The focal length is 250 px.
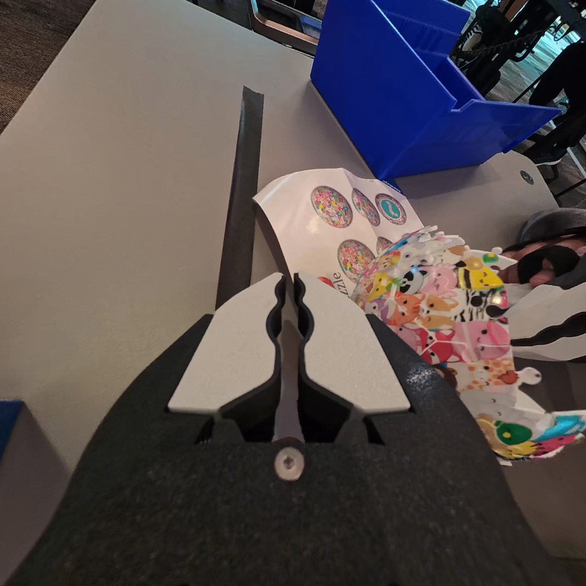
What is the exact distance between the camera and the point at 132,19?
264 mm

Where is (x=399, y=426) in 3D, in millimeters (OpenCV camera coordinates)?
(26, 32, 59)

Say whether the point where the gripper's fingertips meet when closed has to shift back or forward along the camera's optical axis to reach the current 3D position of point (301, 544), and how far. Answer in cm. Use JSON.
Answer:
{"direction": "back", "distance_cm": 10.4}

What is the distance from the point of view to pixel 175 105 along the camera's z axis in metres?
0.238

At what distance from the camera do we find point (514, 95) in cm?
297.6

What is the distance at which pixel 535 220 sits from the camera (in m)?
0.342

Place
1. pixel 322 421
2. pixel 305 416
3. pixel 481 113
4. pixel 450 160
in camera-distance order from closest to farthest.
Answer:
pixel 322 421
pixel 305 416
pixel 481 113
pixel 450 160

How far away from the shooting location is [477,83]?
2.278 meters

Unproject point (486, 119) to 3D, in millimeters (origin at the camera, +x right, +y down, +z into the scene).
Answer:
(210, -188, 266)

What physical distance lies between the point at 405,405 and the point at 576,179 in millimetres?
4250

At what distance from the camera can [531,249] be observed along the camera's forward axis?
0.239m

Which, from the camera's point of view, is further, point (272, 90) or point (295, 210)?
point (272, 90)

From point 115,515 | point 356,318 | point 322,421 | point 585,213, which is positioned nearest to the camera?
point 115,515

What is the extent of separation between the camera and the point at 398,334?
11.3 centimetres

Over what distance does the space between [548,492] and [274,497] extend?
30.8 centimetres

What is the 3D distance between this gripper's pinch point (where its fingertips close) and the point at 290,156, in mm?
186

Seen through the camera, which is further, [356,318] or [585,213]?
[585,213]

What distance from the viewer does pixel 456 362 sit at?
9.9 centimetres

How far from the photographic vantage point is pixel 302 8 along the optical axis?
1.140 meters

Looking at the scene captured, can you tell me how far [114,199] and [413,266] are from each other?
0.208 meters

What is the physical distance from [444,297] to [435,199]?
0.292 m

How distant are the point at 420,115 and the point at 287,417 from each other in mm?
292

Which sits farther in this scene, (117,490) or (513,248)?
(513,248)

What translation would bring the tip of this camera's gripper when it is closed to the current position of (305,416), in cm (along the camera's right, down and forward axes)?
(0.9, 9.4, 2.4)

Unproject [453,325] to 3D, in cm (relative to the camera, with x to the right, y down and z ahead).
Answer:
(6.5, 1.3, 10.0)

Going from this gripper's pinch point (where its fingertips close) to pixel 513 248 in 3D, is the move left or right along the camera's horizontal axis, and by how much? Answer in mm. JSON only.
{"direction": "right", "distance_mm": 238}

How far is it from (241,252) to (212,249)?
0.075 feet
